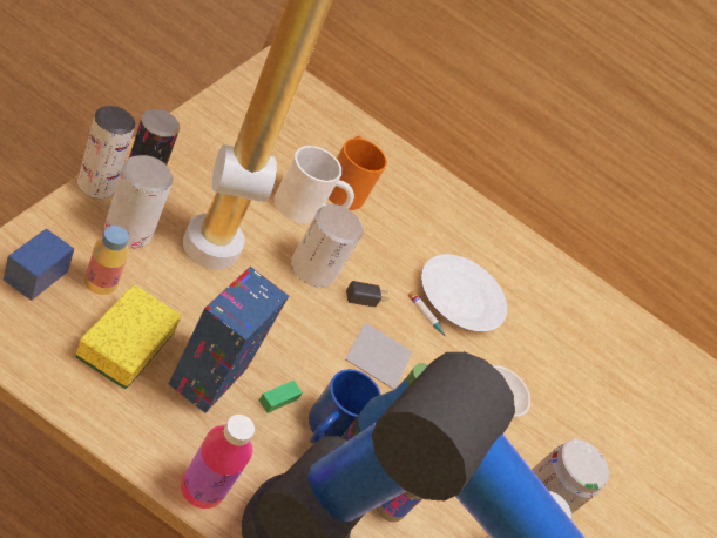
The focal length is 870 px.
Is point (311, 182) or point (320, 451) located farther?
point (311, 182)

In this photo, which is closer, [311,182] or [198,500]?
[198,500]

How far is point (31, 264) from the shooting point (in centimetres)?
105.1

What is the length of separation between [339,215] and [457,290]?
0.900 ft

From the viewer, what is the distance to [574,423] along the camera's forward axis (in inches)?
52.57

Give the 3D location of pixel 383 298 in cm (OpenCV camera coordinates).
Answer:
(3.7, 4.5, 131.1)

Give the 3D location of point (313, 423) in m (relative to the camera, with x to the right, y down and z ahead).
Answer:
(-0.058, 0.199, 1.120)

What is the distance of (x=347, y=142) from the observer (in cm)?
140.4

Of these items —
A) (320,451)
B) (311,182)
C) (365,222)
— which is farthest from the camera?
(365,222)

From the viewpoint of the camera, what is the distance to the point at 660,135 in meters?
1.416

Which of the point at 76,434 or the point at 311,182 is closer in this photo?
the point at 76,434

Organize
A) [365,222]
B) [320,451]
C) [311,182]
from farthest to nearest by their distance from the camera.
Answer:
[365,222] > [311,182] > [320,451]

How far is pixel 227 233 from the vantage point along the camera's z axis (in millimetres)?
1201

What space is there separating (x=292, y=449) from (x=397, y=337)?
0.275 meters

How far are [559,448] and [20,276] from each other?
0.715m

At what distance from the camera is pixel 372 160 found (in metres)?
1.440

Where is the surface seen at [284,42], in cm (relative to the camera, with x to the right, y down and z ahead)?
(-8.6, -26.4, 101.7)

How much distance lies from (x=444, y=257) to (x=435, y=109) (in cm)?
30.1

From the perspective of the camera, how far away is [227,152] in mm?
1117

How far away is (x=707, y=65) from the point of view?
132.6 centimetres

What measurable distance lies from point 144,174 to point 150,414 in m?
0.308

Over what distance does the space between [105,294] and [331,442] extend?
374 millimetres

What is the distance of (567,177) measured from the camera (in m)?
1.528
